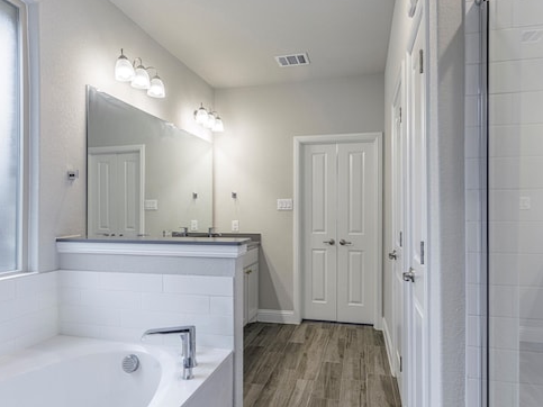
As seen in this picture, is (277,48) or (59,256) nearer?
(59,256)

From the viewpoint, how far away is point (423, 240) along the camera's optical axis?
1.32 metres

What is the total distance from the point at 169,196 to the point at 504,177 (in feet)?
8.81

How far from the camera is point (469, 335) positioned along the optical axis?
1.06 metres

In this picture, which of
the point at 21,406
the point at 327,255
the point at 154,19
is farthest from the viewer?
the point at 327,255

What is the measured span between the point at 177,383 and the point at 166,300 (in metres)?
0.51

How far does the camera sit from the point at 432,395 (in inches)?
44.8

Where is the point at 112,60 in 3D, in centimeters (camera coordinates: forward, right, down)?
(250, -109, -98)

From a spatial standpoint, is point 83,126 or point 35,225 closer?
point 35,225

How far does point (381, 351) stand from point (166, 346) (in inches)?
79.7

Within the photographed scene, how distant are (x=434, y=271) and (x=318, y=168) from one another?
287 centimetres

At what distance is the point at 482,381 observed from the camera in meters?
1.04

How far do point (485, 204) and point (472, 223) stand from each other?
2.6 inches

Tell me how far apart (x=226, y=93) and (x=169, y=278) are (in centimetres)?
287

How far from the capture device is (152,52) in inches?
118

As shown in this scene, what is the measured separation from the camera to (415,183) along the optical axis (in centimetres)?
164

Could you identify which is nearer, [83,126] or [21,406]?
[21,406]

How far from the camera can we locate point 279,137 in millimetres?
3958

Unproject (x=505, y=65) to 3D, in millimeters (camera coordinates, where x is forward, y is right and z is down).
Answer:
(1047, 683, -401)

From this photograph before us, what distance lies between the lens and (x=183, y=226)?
3.44 meters

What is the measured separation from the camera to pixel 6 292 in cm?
170

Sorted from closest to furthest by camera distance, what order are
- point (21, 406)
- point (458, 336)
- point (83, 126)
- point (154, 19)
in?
point (458, 336) < point (21, 406) < point (83, 126) < point (154, 19)

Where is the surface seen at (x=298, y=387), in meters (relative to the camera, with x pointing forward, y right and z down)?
(2.39, 0.18, 1.26)
